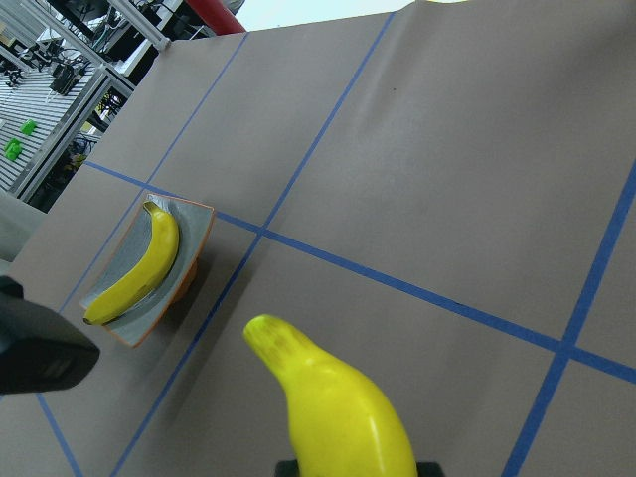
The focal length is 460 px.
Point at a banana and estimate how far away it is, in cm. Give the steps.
Position in the image: (348, 432)
Edge pixels: (288, 416), (372, 382)
Apparent size = √((372 − 288)² + (416 − 382)²) = 91 px
Actual size ≈ 3.0 cm
Depth = focal length × actual size ÷ apparent size = 460 × 3.0 ÷ 91 = 15.2 cm
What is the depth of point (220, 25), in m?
1.124
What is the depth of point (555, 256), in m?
0.389
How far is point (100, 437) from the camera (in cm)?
62.3
